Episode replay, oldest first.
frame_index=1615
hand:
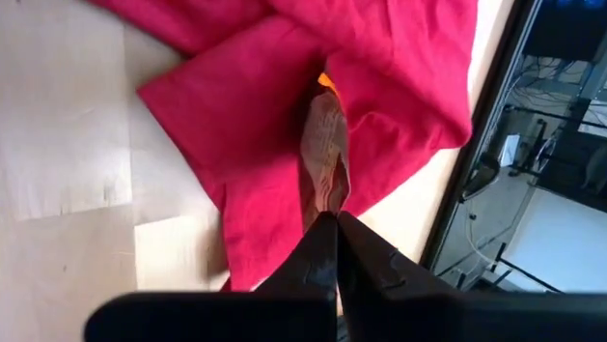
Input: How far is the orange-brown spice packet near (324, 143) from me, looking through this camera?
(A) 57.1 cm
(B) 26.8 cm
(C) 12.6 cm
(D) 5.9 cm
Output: (C)
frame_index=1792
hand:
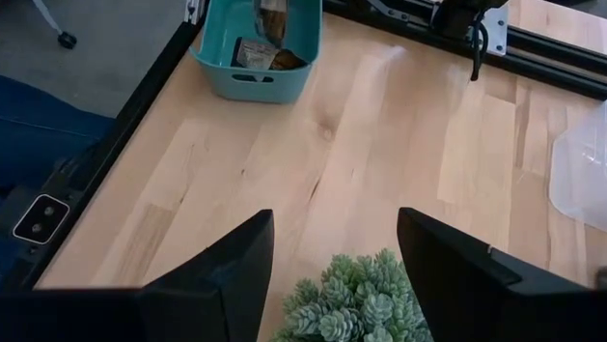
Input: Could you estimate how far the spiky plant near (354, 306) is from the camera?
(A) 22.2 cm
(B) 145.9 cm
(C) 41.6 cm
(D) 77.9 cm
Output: (A)
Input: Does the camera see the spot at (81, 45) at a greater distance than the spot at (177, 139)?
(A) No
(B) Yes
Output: (B)
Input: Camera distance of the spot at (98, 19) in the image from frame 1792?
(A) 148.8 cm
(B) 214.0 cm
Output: (A)
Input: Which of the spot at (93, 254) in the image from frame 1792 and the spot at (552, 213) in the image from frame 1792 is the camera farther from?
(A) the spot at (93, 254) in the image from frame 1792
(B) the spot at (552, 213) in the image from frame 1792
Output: (B)
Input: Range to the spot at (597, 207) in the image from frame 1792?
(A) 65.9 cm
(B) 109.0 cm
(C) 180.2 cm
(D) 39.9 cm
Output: (D)
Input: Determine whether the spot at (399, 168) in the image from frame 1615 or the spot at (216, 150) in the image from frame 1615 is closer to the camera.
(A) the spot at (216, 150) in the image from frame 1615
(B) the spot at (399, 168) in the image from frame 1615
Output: (A)
